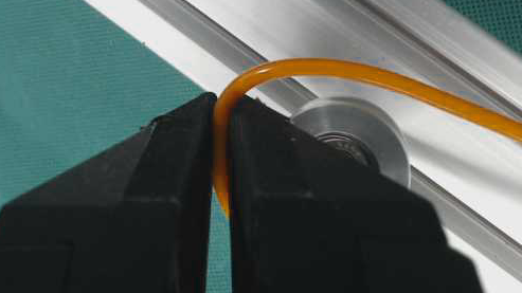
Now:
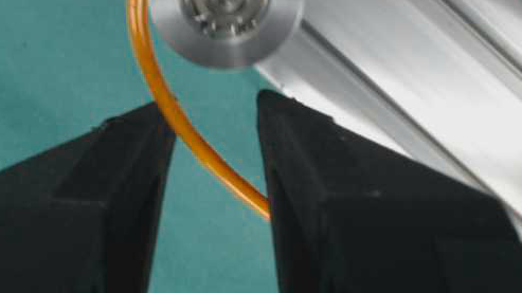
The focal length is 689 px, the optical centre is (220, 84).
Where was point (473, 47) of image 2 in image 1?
out of view
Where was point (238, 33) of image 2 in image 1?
hidden
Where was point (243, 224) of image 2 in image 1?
out of view
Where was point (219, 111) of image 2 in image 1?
hidden
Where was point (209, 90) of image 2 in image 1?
hidden
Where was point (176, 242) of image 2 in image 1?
out of view
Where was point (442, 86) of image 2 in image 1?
out of view
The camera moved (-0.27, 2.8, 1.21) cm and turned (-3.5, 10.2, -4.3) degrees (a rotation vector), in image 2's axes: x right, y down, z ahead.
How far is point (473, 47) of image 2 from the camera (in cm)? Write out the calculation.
In image 1: out of view, so can't triangulate
Depth ≈ 17.7 cm
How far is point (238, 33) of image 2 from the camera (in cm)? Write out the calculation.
In image 1: hidden, so can't triangulate
Depth ≈ 14.0 cm
